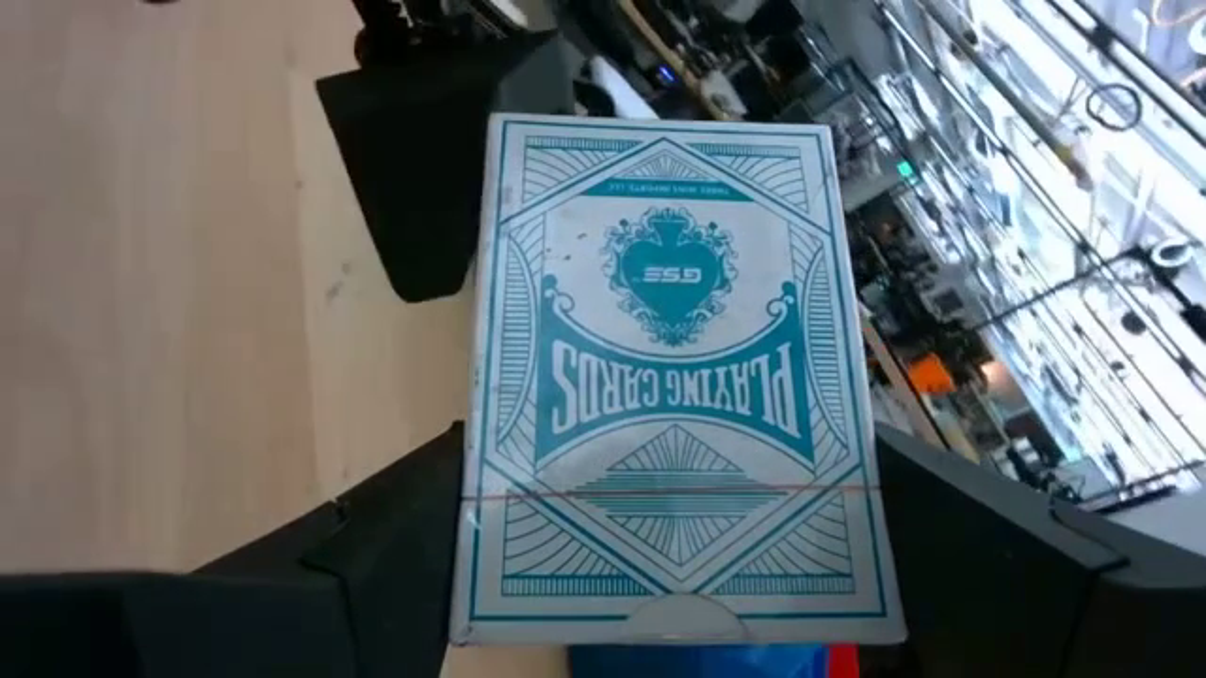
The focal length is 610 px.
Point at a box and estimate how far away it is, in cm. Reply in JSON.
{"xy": [671, 511], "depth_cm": 9.1}
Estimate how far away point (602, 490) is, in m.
0.092
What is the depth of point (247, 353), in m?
0.242
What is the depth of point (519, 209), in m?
0.109
